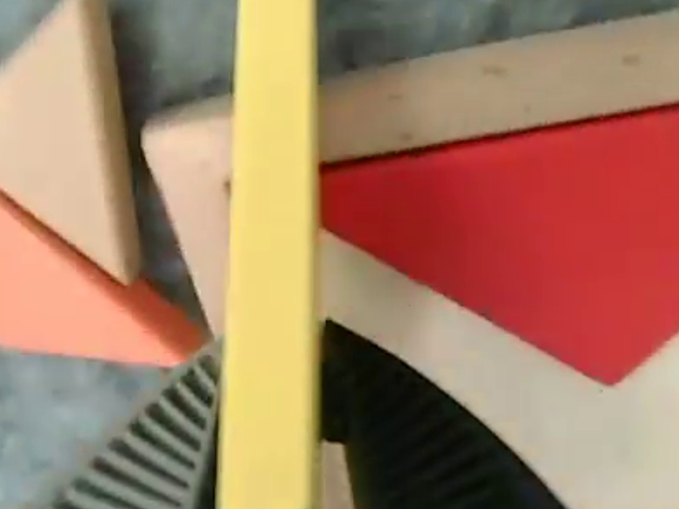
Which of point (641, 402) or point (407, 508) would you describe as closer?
point (407, 508)

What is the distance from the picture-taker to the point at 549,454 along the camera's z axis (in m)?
0.156

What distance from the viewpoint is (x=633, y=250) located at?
0.119m

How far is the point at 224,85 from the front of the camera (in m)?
0.116

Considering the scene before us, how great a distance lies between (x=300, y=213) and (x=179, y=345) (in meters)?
0.050

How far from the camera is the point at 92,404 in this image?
151 mm

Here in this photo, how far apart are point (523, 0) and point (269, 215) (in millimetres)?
49

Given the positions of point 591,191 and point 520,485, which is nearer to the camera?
point 520,485

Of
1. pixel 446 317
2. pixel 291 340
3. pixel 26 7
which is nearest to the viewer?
pixel 291 340

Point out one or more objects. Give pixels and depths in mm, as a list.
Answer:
- tan triangle (58, 146): 110 mm

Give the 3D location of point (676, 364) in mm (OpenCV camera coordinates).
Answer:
(62, 20, 143)

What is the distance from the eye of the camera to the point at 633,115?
0.108 metres

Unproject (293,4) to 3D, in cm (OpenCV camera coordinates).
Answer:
(-0.6, -3.1, 9.6)

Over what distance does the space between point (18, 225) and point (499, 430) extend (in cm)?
9.5

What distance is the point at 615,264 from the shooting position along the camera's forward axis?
120 mm

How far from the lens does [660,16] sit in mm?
107

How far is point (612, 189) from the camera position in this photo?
0.371 feet
